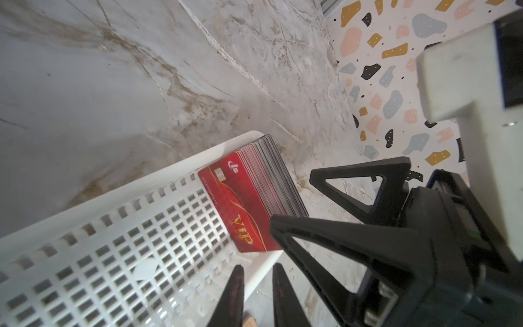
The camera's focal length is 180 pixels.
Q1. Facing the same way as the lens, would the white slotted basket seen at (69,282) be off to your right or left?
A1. Left.

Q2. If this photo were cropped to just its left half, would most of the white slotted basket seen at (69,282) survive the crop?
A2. Yes.

